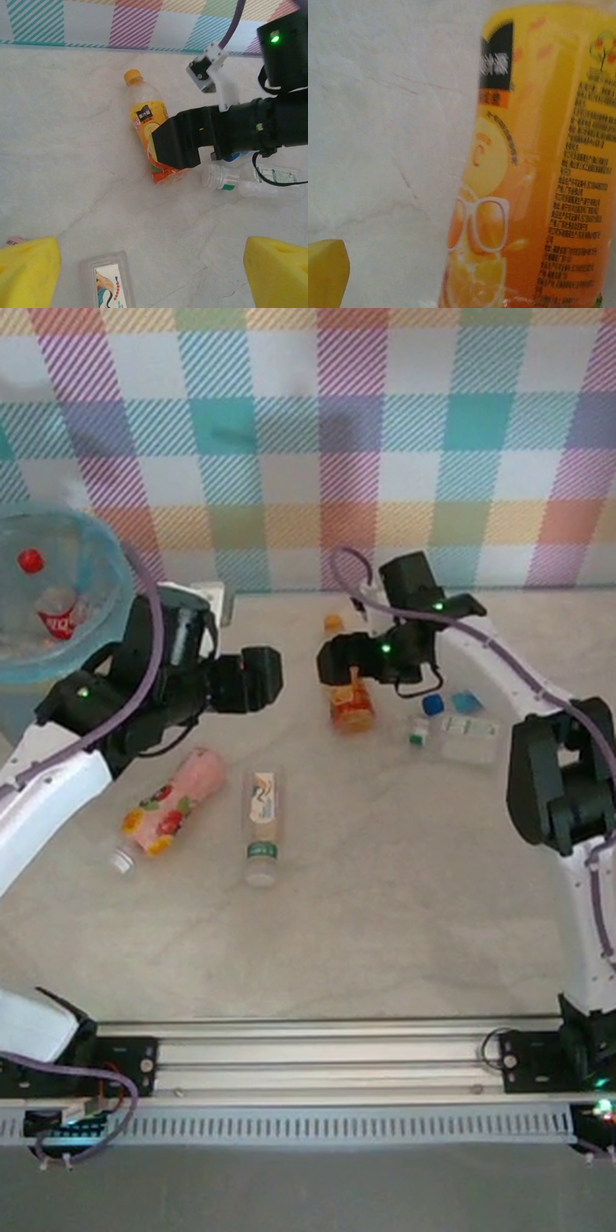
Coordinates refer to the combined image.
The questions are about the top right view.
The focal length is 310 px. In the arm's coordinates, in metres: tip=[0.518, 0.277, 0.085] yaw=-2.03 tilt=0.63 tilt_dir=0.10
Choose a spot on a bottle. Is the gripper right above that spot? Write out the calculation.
Bottle: pixel (554, 162)
Where the gripper would land: (488, 253)
Offset right in the image: about 0.021 m
Offset up in the image: about 0.027 m
Image right, in the arm's axes = (cos(yaw), sin(yaw)) = (cos(-2.03), sin(-2.03)) = (-0.443, -0.896)
Image up, in the arm's axes = (-sin(yaw), cos(yaw)) = (0.896, -0.443)
Move = offset right * image right + offset up * image up = 0.021 * (-0.443, -0.896) + 0.027 * (0.896, -0.443) = (0.015, -0.031) m
Target = tip + move = (0.518, 0.277) + (0.015, -0.031) = (0.533, 0.246) m
Distance to move = sqrt(0.015^2 + (-0.031)^2) = 0.034 m
Lined up (within 0.02 m)? 0.034 >= 0.02, so no
